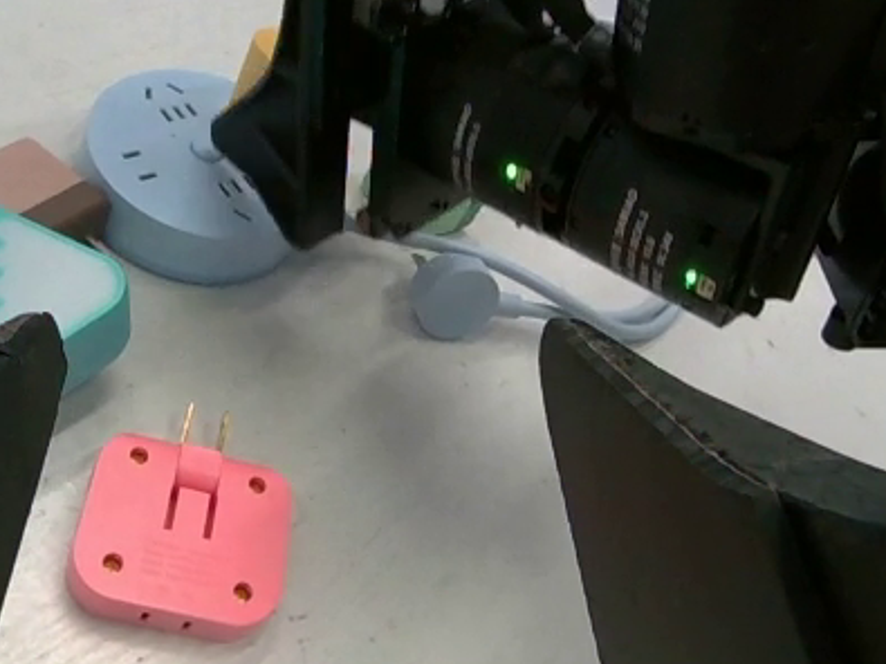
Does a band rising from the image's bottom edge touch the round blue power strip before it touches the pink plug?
no
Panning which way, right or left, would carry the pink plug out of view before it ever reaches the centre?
right
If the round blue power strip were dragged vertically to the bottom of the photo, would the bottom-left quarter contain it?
yes
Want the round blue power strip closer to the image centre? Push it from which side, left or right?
left
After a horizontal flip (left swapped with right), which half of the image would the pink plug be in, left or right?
right
